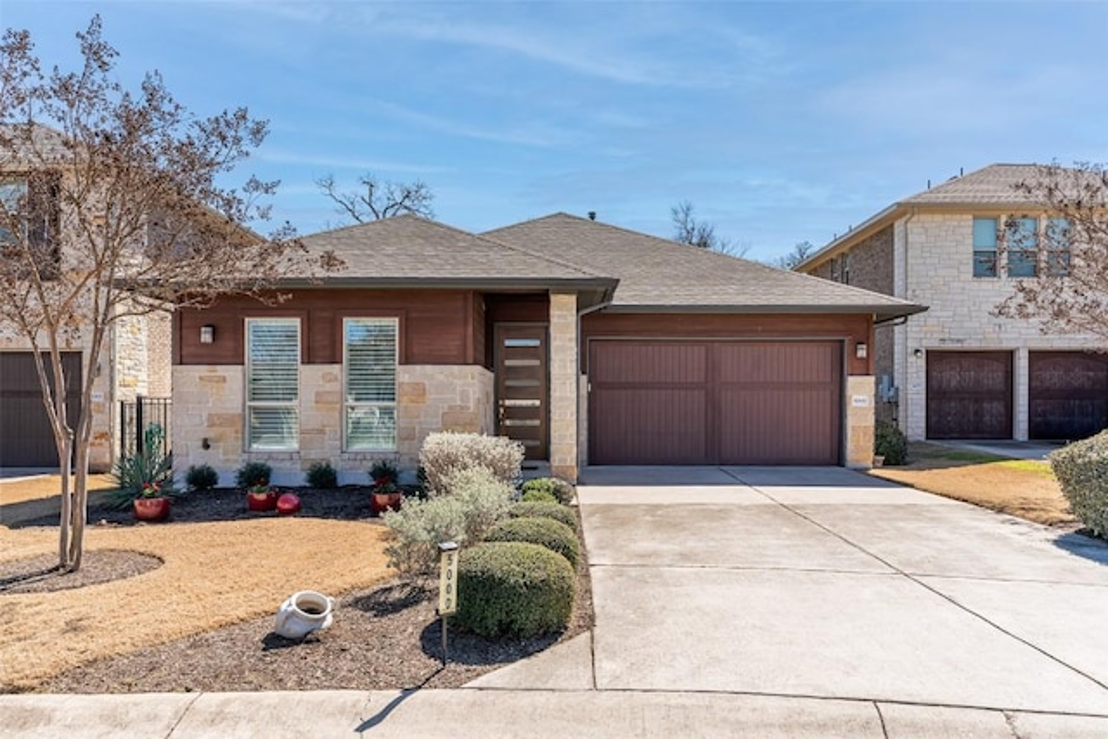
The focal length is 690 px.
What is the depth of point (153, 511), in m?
7.842
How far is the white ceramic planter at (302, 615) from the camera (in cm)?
414.5
